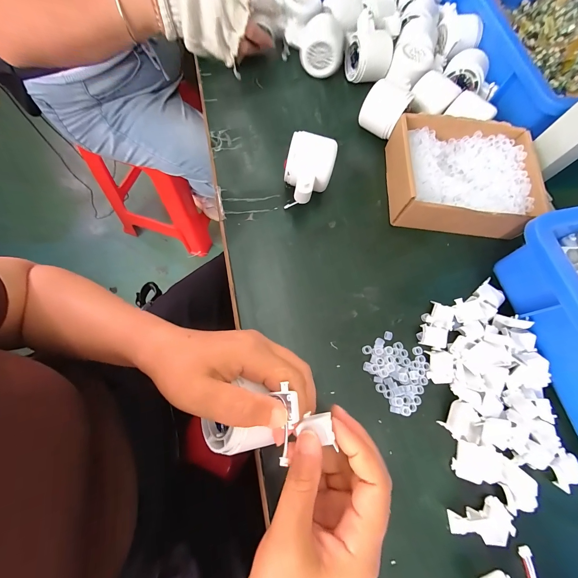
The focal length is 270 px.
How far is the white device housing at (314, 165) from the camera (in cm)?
32.0
